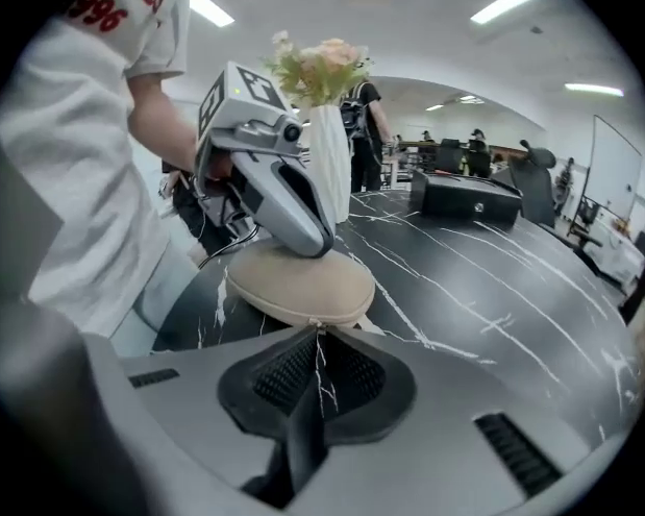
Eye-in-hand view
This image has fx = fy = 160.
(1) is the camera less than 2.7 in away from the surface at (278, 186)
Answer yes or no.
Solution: No
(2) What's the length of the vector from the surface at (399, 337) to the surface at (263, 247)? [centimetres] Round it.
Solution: 15 cm
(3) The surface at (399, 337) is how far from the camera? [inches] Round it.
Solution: 5 in
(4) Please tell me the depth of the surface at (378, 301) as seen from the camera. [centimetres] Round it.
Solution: 15 cm
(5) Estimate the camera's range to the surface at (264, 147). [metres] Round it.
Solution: 0.12 m
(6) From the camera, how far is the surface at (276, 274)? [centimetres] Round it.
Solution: 14 cm
